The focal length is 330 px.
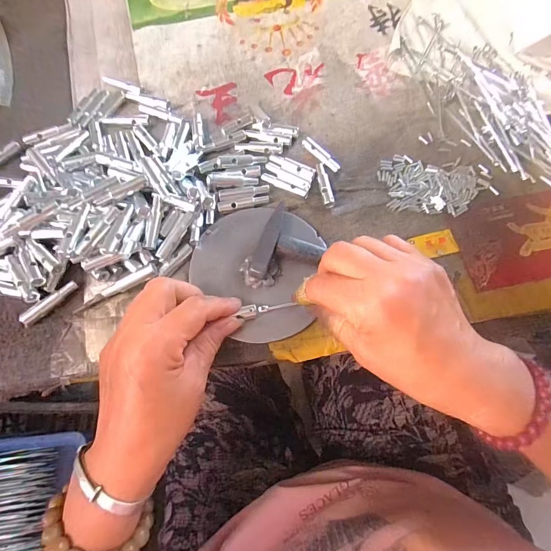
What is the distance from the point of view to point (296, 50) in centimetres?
41.0

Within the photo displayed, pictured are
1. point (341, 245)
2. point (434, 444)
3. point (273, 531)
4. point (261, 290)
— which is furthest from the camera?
point (434, 444)

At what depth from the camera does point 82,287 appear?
0.30 metres

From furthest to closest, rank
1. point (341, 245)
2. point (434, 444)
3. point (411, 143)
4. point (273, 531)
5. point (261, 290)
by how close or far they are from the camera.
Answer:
point (434, 444) > point (411, 143) > point (273, 531) > point (261, 290) > point (341, 245)

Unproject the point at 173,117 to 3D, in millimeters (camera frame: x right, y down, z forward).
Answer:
(-113, -175, 366)

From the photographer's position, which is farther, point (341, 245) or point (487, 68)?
point (487, 68)

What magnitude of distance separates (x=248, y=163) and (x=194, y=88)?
0.13 m

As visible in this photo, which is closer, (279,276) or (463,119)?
(279,276)

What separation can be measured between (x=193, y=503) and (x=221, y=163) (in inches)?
15.38

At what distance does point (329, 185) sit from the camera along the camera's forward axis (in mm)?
330

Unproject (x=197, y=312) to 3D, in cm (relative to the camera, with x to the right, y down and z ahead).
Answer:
(-5.6, 2.7, 23.7)

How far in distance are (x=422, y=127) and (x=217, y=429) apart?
42.9 cm

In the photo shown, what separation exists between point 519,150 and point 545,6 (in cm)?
19.4

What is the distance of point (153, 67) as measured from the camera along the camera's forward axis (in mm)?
400

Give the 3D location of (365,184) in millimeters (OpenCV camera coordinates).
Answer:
(92, -94, 341)

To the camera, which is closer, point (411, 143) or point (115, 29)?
point (411, 143)

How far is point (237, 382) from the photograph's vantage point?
1.399ft

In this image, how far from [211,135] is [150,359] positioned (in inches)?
9.81

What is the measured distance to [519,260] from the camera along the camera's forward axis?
12.13 inches

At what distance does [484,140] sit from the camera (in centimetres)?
35.9

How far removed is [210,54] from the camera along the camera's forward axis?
408 millimetres

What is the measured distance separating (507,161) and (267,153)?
254mm

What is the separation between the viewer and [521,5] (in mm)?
409
